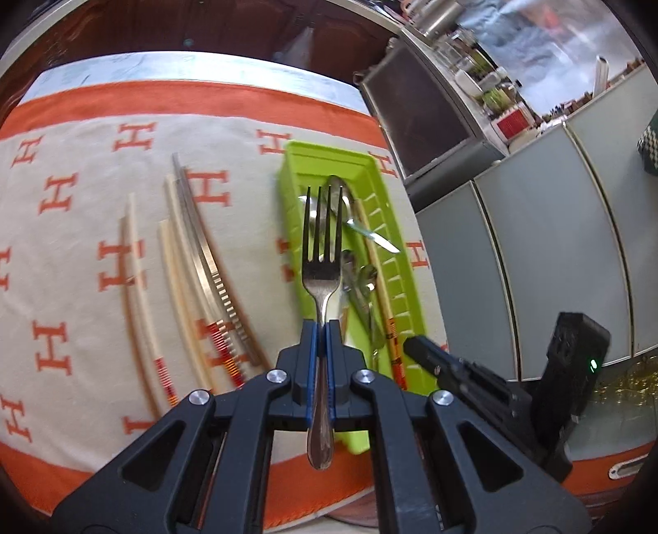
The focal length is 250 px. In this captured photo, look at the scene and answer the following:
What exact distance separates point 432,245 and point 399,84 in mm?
607

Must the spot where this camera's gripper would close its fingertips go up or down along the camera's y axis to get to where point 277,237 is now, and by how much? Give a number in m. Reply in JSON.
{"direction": "up", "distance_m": 0.055}

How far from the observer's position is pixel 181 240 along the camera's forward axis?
0.654ft

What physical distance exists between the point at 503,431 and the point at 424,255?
28.5 cm

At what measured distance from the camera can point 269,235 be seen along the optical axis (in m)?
0.24

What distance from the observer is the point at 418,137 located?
707 mm

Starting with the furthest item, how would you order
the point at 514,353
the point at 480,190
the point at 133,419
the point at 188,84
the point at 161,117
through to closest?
1. the point at 480,190
2. the point at 514,353
3. the point at 188,84
4. the point at 161,117
5. the point at 133,419

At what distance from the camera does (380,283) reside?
277mm

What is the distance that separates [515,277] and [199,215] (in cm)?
65.0

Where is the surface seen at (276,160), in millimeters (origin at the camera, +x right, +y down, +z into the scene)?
(-53, -114, 278)

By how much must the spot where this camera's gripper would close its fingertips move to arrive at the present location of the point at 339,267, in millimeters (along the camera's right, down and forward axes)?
(10, -30, 10)

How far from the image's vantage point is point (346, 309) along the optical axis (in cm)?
23.6

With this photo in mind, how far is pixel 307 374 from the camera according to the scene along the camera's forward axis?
0.08 metres

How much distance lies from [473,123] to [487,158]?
109mm

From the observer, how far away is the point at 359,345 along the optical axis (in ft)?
0.81

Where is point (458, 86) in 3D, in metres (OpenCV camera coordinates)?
(0.439, -0.553, 0.586)

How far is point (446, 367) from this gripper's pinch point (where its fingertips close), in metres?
0.11

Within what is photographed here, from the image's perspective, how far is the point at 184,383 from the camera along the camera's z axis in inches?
6.48

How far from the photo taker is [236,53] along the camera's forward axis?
689mm

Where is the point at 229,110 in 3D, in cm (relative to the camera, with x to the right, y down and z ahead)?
(-11.8, -18.8, 26.8)

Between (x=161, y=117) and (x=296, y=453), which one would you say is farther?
(x=161, y=117)

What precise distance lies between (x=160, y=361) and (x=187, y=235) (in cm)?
11.3

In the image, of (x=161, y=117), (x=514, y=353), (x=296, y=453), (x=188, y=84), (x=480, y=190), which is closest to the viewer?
(x=296, y=453)

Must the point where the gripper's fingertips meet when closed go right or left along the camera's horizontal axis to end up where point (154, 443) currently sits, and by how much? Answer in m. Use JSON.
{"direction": "left", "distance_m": 0.046}

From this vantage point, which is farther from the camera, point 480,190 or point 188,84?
point 480,190

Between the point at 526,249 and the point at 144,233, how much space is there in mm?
702

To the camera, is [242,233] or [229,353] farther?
[242,233]
